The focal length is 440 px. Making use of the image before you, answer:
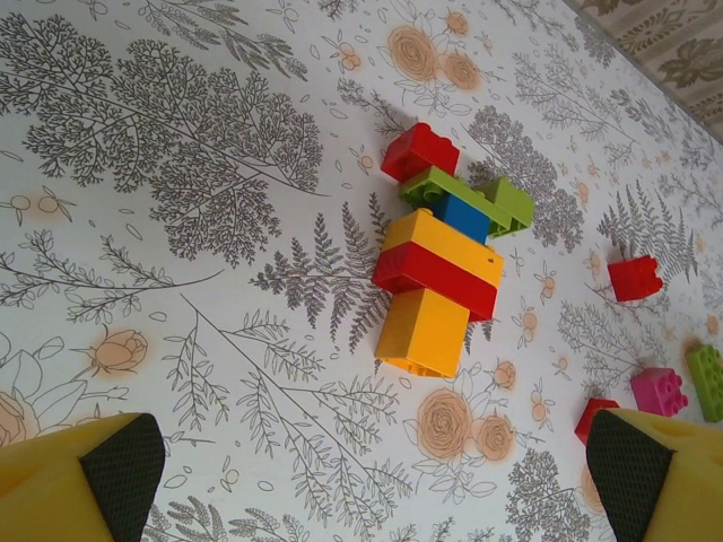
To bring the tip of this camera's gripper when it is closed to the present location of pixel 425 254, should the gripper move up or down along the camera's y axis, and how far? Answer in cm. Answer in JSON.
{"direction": "up", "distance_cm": 4.3}

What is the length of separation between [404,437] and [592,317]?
0.623ft

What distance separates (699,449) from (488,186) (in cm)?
22.4

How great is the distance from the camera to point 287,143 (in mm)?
237

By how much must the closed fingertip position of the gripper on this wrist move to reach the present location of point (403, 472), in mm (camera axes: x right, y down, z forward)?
(19, 75, 145)

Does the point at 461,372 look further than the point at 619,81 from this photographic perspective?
No

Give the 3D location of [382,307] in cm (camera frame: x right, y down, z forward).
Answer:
(1.0, 2.0, 24.9)

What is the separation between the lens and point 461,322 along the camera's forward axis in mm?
234

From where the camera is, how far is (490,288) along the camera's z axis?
0.248 meters

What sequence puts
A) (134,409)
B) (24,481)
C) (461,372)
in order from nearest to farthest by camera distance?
1. (24,481)
2. (134,409)
3. (461,372)

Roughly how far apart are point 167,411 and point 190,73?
0.162 meters

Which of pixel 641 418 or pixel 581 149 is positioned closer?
pixel 641 418

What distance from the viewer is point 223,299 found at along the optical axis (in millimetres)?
208

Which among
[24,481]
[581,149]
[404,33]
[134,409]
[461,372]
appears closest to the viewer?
[24,481]

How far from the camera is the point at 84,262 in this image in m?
0.183

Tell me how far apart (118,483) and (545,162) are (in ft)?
1.132

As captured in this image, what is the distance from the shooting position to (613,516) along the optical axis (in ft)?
0.281

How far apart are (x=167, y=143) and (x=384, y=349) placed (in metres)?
0.149

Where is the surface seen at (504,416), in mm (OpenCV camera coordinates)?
(89, 92, 279)

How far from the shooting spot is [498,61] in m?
0.335

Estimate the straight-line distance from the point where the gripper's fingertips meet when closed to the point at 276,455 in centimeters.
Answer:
13.3

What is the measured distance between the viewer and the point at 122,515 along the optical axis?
8.1 centimetres

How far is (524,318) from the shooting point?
0.994ft

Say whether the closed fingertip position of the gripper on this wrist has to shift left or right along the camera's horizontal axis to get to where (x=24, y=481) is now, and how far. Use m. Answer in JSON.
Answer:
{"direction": "left", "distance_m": 0.055}

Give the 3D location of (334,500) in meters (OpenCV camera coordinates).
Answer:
(-0.015, 0.114, 0.217)

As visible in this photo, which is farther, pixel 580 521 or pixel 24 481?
pixel 580 521

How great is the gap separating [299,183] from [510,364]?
17.8cm
